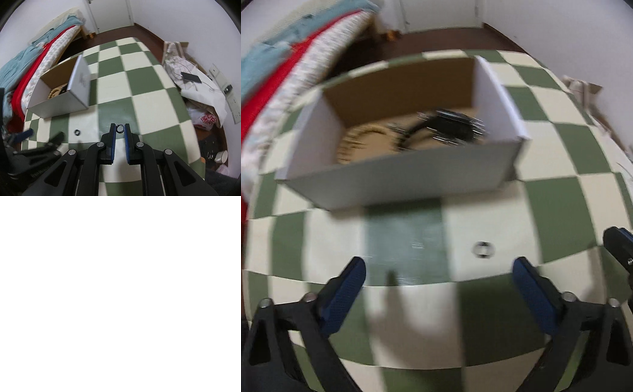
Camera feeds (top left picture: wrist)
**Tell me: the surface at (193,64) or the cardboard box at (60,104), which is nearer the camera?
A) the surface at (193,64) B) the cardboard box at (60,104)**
B)

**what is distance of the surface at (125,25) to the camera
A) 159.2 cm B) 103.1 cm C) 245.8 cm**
A)

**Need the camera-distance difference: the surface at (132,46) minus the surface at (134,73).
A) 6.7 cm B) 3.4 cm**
A)

